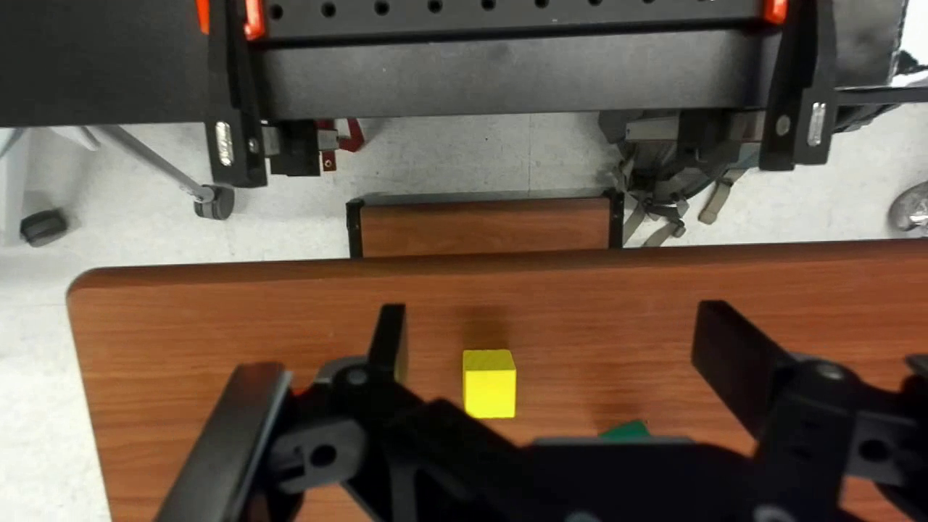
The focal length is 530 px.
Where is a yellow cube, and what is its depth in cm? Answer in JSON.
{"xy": [490, 384], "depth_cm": 30.4}
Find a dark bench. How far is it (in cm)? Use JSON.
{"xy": [507, 76], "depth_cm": 27.6}
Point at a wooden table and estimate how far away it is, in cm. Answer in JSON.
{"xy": [594, 319], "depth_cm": 32.8}
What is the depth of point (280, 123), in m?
0.302
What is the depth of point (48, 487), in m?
1.253
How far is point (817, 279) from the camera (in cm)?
32.4
